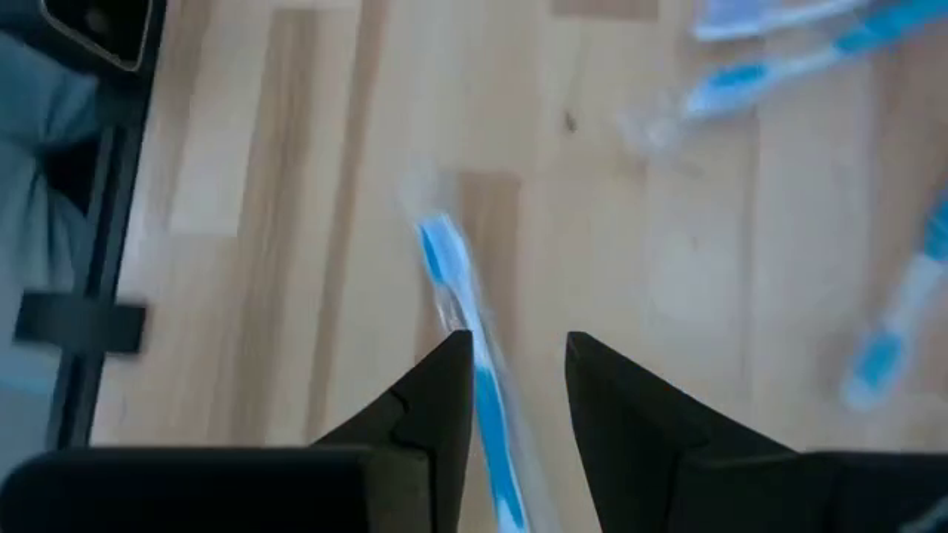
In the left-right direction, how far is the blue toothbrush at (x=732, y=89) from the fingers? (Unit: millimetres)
93 mm to the right
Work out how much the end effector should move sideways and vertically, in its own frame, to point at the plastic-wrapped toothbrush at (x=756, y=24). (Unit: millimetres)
103 mm to the right, 80 mm up
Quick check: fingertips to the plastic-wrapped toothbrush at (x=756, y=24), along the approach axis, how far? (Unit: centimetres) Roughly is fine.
~12 cm
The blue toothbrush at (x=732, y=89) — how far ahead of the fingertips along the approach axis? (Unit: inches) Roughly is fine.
~4 in
